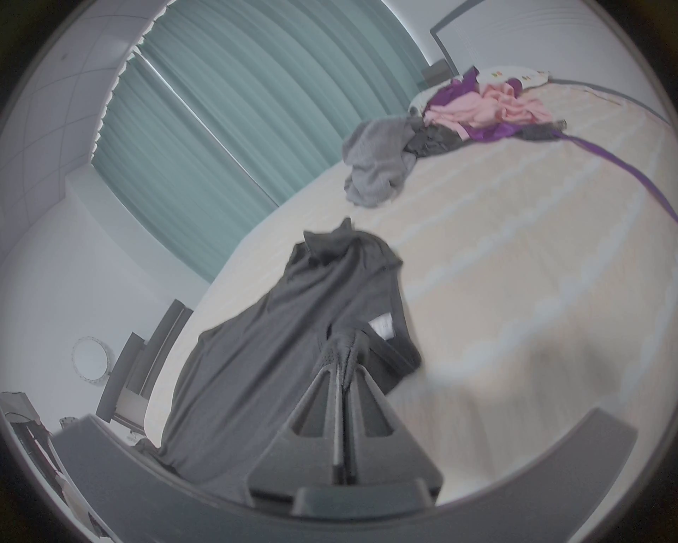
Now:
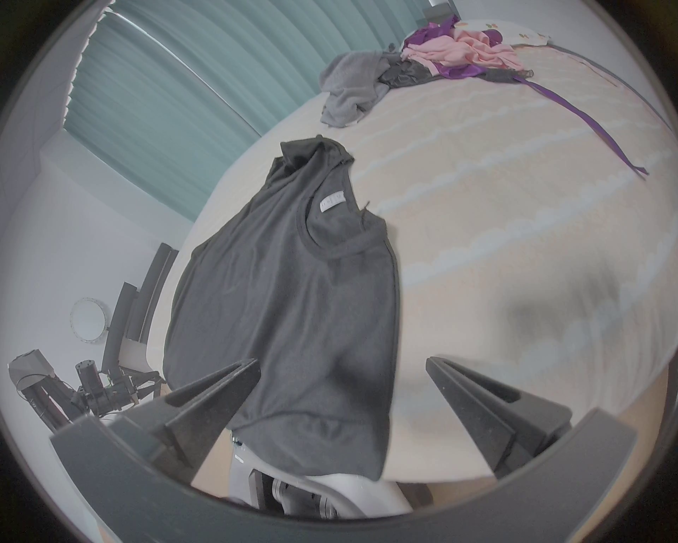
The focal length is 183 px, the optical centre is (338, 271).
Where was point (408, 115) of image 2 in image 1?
[457, 195]
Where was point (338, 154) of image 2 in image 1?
[380, 253]
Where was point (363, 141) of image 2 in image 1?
[409, 233]
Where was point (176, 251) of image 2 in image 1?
[189, 311]
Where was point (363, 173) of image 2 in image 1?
[422, 288]
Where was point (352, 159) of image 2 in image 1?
[399, 262]
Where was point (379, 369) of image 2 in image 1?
out of view
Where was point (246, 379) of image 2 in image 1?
on the gripper
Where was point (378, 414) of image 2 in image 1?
out of view
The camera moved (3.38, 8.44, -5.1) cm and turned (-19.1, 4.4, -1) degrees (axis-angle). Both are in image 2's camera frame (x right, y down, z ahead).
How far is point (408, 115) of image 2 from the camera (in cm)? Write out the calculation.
In image 1: (457, 195)
Lens distortion: too large to triangulate
Depth by eye ≈ 22.1 cm
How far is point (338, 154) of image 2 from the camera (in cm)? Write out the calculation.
In image 1: (380, 253)
Lens distortion: too large to triangulate
Depth by eye ≈ 23.8 cm
